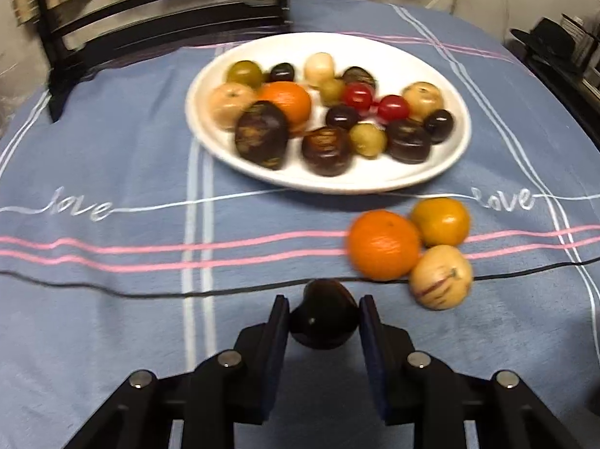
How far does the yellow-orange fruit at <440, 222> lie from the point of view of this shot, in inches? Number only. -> 7.1
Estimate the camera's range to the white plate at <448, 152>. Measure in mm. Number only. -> 224
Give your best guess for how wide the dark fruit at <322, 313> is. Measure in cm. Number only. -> 2.5
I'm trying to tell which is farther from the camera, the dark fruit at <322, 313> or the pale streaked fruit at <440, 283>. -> pale streaked fruit
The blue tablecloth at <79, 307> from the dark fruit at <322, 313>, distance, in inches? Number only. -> 6.7
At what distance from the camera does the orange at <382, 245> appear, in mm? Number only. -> 166
